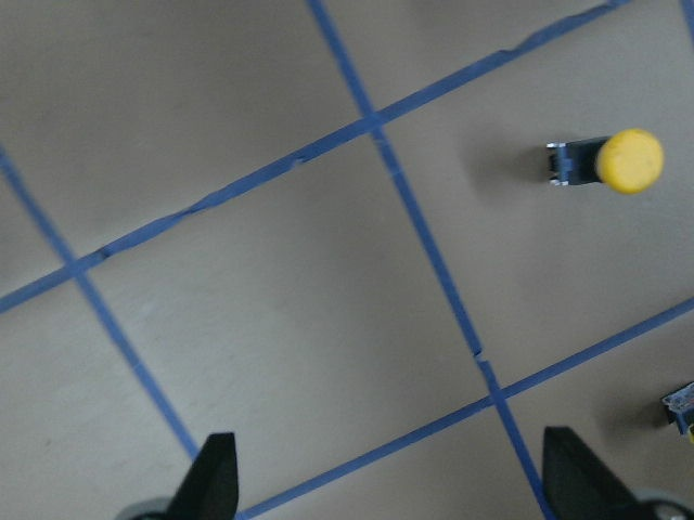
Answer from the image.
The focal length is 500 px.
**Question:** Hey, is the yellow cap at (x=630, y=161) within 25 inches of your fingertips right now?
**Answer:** yep

